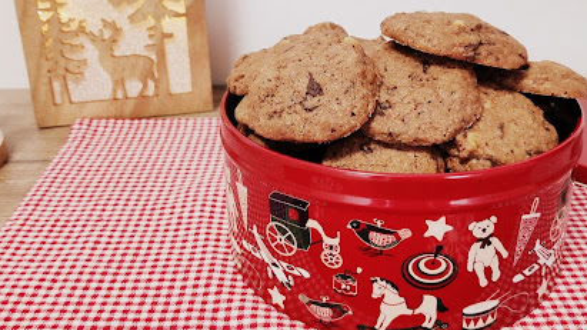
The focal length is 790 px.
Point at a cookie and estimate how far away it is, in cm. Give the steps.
Position in the image: (456, 37)
Endpoints: (382, 22), (526, 55)
Apparent span = √((526 - 382)² + (55 - 22)²) = 148 px
Physical span ≈ 8.1 cm
Depth = focal length · physical span / apparent span = 790 · 8.1 / 148 = 43.2 cm
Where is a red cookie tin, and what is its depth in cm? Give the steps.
Position in the image: (400, 237)
Endpoints: (232, 237), (563, 240)
Apparent span = √((563 - 232)² + (240 - 237)²) = 331 px
Physical span ≈ 17.4 cm
Depth = focal length · physical span / apparent span = 790 · 17.4 / 331 = 41.5 cm
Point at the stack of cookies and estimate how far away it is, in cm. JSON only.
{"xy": [402, 95], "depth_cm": 42.6}
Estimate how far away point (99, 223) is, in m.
0.538
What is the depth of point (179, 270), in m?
0.487
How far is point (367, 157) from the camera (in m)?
0.421
